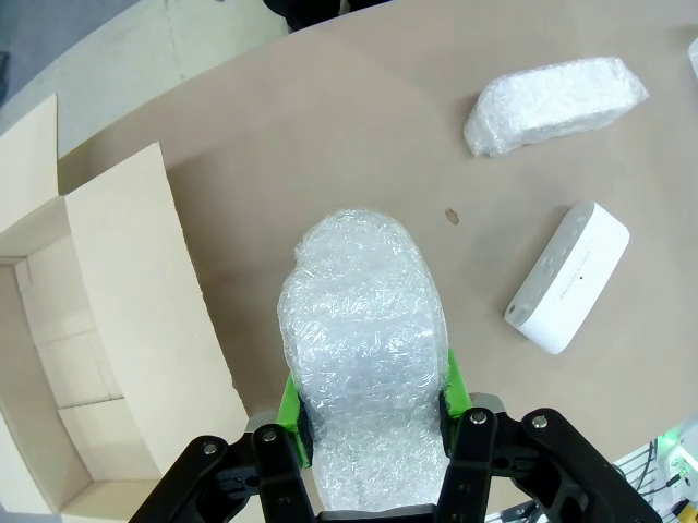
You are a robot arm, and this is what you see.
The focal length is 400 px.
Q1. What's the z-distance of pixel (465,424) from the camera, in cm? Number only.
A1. 10.2

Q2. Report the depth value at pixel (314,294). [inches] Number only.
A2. 4.8

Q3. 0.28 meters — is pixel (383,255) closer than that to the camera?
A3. yes

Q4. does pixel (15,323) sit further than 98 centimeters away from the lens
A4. no

